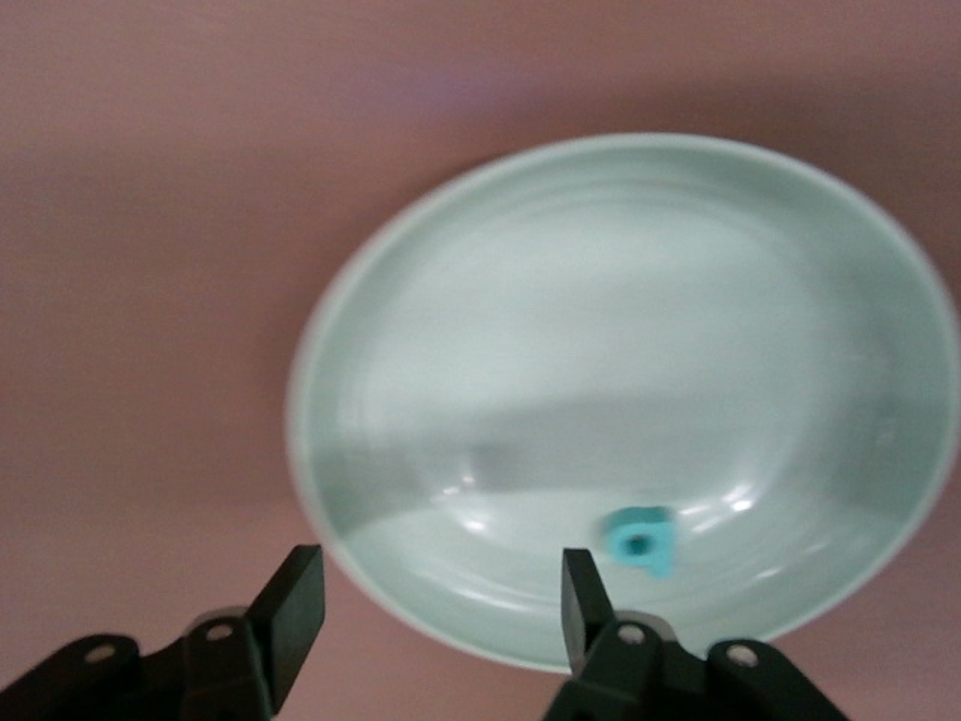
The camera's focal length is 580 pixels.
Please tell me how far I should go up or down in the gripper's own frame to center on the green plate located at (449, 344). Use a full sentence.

The up/down move of the end effector in its own frame that lines it up with the green plate located at (449, 344) is 6.3 centimetres up.

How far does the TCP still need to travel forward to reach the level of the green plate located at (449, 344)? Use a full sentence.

Only counting the approach direction, the green plate located at (449, 344) is forward of the fingertip plane by 3.0 centimetres.

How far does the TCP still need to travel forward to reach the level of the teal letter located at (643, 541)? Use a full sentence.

Only counting the approach direction, the teal letter located at (643, 541) is forward of the fingertip plane by 5.5 centimetres.

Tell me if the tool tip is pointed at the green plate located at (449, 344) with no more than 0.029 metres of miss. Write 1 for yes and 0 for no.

0

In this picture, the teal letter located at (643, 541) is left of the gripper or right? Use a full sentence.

In the photo, the teal letter located at (643, 541) is found to the right of the gripper.

